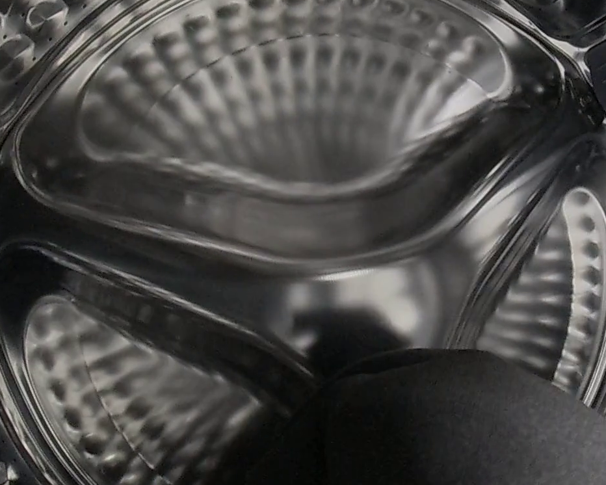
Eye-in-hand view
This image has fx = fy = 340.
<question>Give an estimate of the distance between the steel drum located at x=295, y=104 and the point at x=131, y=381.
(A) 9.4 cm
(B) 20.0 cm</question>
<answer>(B) 20.0 cm</answer>
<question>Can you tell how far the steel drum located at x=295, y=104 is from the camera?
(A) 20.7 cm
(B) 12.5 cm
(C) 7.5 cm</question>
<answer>(A) 20.7 cm</answer>
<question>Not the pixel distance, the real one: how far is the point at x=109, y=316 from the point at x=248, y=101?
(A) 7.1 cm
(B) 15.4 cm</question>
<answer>(B) 15.4 cm</answer>
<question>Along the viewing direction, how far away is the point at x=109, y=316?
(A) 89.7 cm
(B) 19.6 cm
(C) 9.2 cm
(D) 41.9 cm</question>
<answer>(B) 19.6 cm</answer>
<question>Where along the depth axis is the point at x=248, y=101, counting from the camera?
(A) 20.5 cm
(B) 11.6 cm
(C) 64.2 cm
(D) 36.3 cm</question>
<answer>(A) 20.5 cm</answer>
